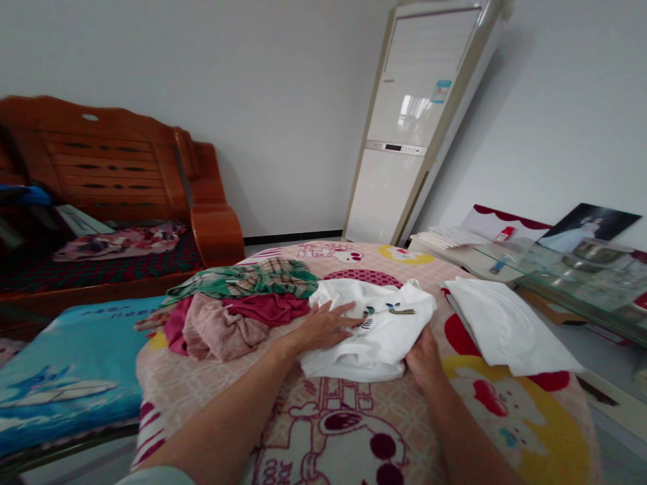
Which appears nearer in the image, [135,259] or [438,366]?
[438,366]

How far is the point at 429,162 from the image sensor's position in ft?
3.81

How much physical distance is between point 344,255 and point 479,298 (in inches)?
17.31

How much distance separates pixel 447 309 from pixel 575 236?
0.99 metres

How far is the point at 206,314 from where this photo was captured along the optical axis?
400 millimetres

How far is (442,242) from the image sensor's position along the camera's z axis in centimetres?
105.1

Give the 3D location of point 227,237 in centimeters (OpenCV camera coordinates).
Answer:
(-35.0, -2.6, 85.9)

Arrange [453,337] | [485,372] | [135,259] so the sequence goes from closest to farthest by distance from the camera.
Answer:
1. [485,372]
2. [453,337]
3. [135,259]

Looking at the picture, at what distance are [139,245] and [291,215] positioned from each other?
0.91m

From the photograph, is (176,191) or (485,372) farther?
(176,191)

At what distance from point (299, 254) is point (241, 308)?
346 millimetres

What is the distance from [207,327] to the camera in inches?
15.05

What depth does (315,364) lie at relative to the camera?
0.36 m

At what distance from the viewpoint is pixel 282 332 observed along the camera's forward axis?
1.413 feet

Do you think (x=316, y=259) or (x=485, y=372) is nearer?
(x=485, y=372)

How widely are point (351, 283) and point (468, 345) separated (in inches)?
12.40

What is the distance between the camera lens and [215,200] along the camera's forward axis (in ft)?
4.03

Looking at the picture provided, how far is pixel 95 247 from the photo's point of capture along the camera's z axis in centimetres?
92.9

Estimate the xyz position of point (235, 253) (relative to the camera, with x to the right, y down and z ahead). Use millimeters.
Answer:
(-335, 60, 883)

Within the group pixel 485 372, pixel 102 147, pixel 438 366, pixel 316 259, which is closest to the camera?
pixel 438 366

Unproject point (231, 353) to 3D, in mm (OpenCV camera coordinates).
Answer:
(-149, 245, 370)

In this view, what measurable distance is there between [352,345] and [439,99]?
143.2 centimetres

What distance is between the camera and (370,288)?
0.54 meters
